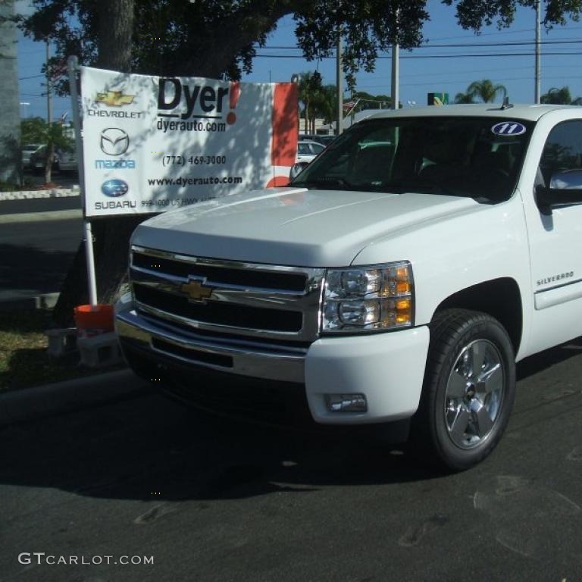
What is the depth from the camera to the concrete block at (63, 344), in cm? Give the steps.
Edges: (61, 328), (61, 358)
True size across the line of sight: about 22.6 cm
Apparent size = 358 - 328 = 30 px
Focal length: about 840 px
Depth = focal length * true size / apparent size = 840 * 22.6 / 30 = 632.8 cm
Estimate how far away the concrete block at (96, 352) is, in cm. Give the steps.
Edges: (78, 353), (120, 348)
True size across the line of sight: about 30.7 cm
Apparent size = sqrt((120 - 78)^2 + (353 - 348)^2) = 42 px
Depth = focal length * true size / apparent size = 840 * 30.7 / 42 = 614.0 cm
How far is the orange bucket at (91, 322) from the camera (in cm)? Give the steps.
Edges: (73, 320), (113, 320)
True size across the line of sight: about 30.2 cm
Apparent size = 113 - 73 = 40 px
Depth = focal length * true size / apparent size = 840 * 30.2 / 40 = 634.2 cm
